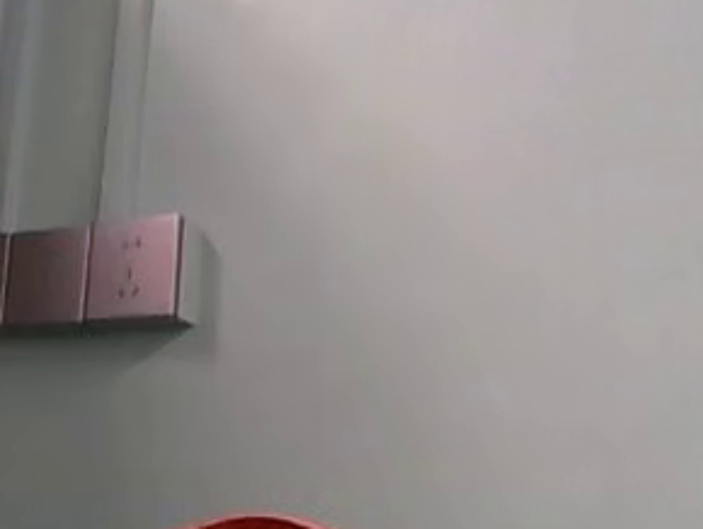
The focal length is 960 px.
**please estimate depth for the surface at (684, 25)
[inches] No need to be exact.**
28

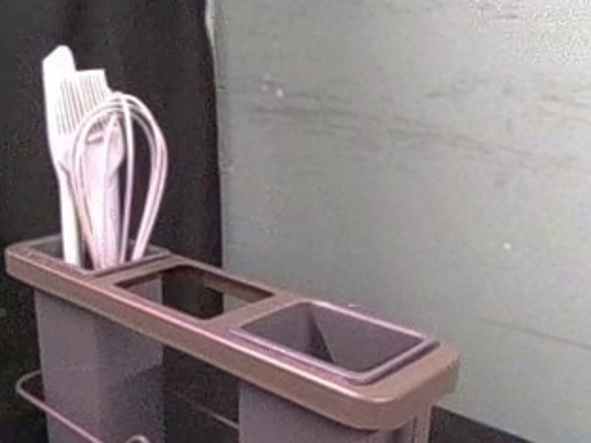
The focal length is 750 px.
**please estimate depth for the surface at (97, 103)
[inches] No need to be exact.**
15

